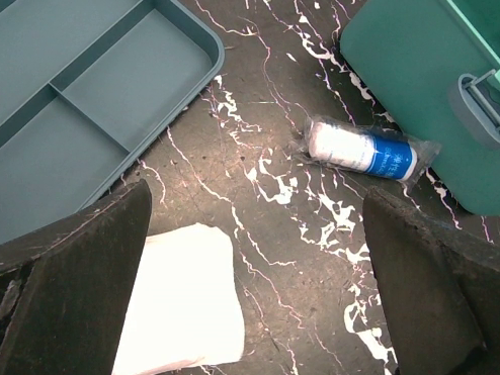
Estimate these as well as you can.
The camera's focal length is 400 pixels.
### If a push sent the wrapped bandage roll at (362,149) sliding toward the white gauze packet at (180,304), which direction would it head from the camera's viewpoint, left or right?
Left.

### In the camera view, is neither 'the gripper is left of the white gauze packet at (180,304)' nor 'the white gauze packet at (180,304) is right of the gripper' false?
No.

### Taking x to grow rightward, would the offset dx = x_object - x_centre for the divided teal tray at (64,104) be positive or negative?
Negative.

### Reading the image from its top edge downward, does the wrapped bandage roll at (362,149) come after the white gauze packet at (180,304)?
No.

